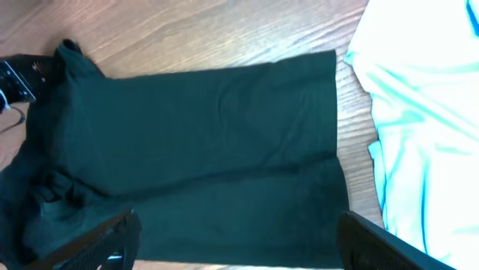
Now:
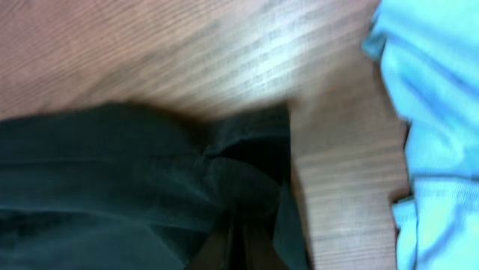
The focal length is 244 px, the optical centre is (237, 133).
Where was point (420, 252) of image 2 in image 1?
[387, 174]
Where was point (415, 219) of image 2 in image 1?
[381, 151]
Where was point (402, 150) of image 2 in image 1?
[370, 113]
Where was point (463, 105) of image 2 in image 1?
[394, 84]
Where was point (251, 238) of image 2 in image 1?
on the gripper
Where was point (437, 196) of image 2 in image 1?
[391, 134]
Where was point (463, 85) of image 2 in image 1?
[393, 75]
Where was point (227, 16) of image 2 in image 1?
[275, 46]
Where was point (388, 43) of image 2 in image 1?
[355, 55]
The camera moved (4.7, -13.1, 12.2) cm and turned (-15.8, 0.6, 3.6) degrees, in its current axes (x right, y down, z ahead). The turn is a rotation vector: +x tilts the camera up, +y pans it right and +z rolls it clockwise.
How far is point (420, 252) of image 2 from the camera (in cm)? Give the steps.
Match in image 1: (387, 174)
Lens distortion: small
Corrected for the turn = (387, 174) rotated by (15.8, -0.6, -3.6) degrees = (383, 97)
Shift in y = 97 - 252 = -155 px
Pixels from centre = 97 - 133 = -36 px
Depth = (focal length * move down - pixels from centre * move ahead) / shift = (244 * (-13.1) - (-36) * 12.2) / (-155) = (-3196.4 - (-439.2)) / (-155) = -2757.2 / (-155) = 17.8 cm
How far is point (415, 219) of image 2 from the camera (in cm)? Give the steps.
Match in image 1: (381, 151)
Lens distortion: small
Corrected for the turn = (381, 151) rotated by (15.8, -0.6, -3.6) degrees = (380, 74)
Shift in y = 74 - 219 = -145 px
Pixels from centre = 74 - 133 = -59 px
Depth = (focal length * move down - pixels from centre * move ahead) / shift = (244 * (-13.1) - (-59) * 12.2) / (-145) = (-3196.4 - (-719.8)) / (-145) = -2476.6 / (-145) = 17.1 cm
